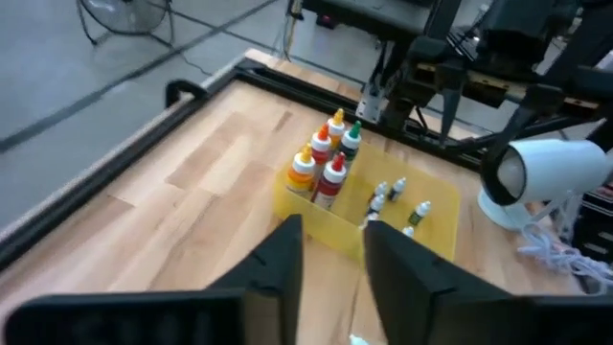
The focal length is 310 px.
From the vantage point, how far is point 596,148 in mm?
498

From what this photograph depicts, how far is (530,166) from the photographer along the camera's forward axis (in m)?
0.469

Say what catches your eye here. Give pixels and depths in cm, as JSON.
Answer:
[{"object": "tray", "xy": [441, 207], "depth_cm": 51.8}]

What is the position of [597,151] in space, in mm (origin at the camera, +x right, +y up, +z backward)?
(464, 38, -495)

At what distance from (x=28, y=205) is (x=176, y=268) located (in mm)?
1360

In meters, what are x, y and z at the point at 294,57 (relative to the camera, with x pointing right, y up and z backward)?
(-0.135, 1.073, -2.830)

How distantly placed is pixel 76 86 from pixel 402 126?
2.054 m

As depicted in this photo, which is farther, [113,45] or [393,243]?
[113,45]

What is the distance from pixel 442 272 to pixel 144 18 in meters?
2.902

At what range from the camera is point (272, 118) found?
0.627 metres

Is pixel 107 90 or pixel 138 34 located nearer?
pixel 107 90

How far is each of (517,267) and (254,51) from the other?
74.3cm

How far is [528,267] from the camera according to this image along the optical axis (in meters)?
0.505

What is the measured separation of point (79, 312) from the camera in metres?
0.035

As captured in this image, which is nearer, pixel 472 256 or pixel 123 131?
pixel 472 256

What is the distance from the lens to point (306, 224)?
16.96 inches

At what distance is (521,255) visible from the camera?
522 mm

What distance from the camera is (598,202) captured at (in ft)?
2.192
